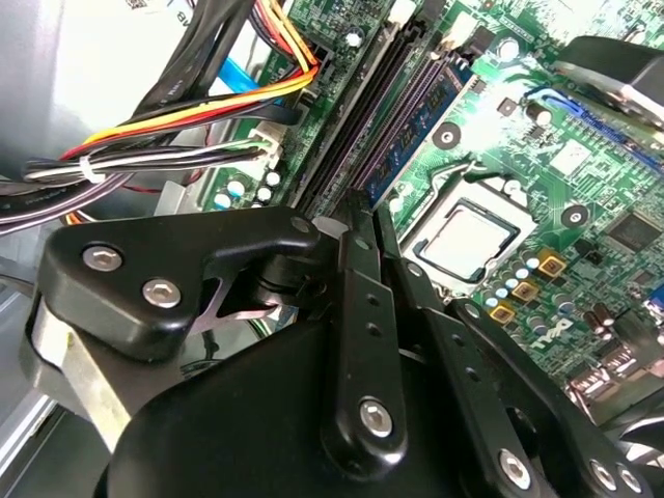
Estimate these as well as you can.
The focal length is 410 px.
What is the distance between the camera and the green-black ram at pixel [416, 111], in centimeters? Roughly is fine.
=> 17cm.
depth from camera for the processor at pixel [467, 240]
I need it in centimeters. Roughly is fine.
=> 20cm.
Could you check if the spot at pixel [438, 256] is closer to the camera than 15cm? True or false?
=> False.
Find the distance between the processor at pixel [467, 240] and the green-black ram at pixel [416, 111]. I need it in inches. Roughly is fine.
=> 3in.
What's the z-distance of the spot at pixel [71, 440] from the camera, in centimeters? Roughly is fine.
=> 22cm.
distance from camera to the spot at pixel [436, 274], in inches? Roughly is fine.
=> 8in.
